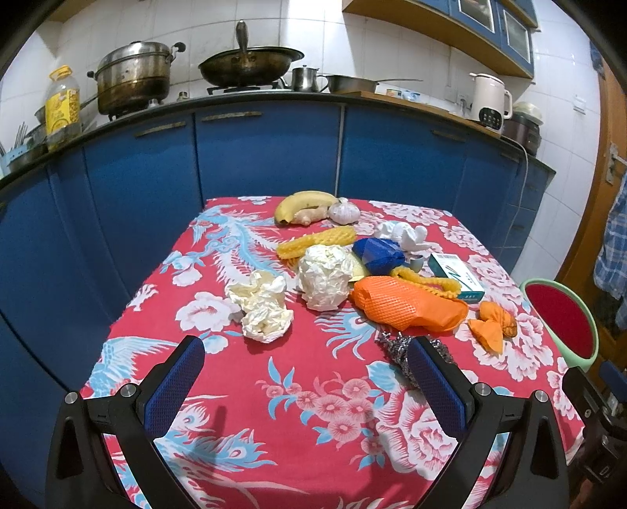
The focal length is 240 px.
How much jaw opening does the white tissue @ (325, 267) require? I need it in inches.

about 2 in

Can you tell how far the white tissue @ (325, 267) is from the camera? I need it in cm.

about 22 cm

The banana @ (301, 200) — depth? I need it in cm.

about 43 cm

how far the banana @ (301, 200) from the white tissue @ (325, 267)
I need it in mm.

about 246 mm

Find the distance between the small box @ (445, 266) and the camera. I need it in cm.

about 29 cm

